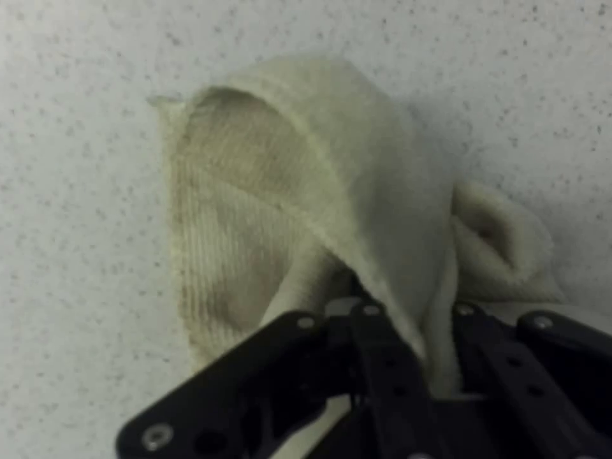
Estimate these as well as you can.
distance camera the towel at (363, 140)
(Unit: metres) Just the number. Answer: 0.130
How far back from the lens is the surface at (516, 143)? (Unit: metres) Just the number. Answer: 0.172
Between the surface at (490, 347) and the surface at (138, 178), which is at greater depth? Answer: surface at (138, 178)
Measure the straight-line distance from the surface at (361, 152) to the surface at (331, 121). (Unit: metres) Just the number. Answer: 0.012
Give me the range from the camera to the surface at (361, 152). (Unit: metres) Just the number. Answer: 0.129
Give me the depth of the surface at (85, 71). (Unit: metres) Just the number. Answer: 0.155
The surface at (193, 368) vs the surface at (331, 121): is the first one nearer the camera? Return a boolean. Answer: false
